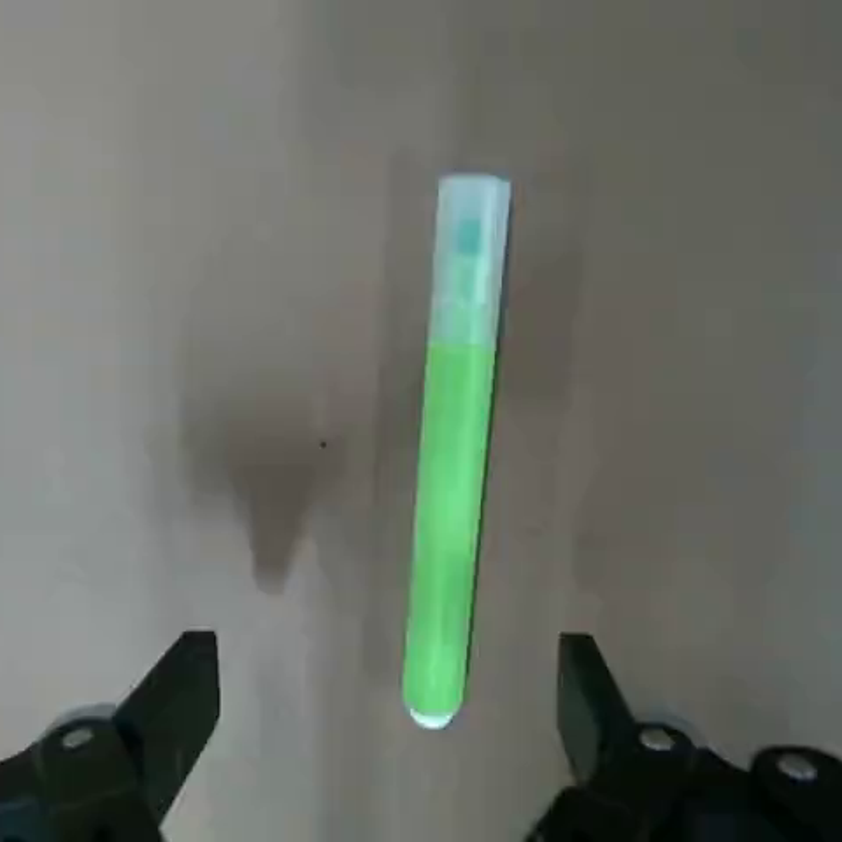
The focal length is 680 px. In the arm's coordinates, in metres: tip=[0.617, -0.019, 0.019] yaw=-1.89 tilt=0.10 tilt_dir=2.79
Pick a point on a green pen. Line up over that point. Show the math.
Green pen: pixel (472, 206)
Where the gripper would land: (396, 613)
Gap right in the picture ≈ 0.018 m
Gap up in the picture ≈ 0.098 m
Picture right, in the arm's axes = (cos(yaw), sin(yaw)) = (cos(-1.89), sin(-1.89)) = (-0.314, -0.949)
Picture up, in the arm's axes = (-sin(yaw), cos(yaw)) = (0.949, -0.314)
Move = gap right × picture right + gap up × picture up = 0.018 × (-0.314, -0.949) + 0.098 × (0.949, -0.314) = (0.087, -0.048) m
Target = tip + move = (0.617, -0.019) + (0.087, -0.048) = (0.704, -0.067) m
Length of the move = √(0.087² + (-0.048)²) = 0.099 m
Lined up already (within 0.02 m)? 0.099 ≥ 0.02, so no
